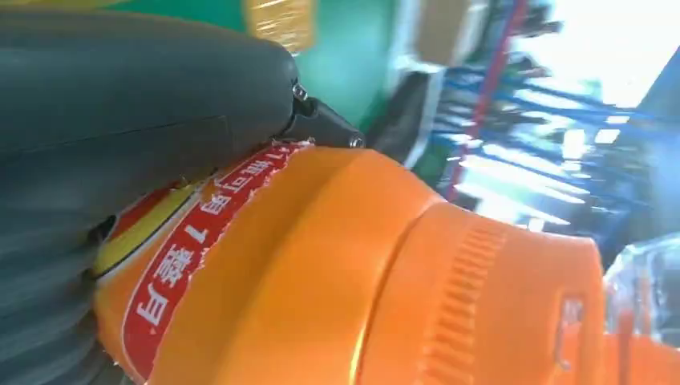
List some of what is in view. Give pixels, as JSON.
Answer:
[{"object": "bottle", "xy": [337, 272]}]

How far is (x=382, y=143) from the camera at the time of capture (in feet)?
2.763
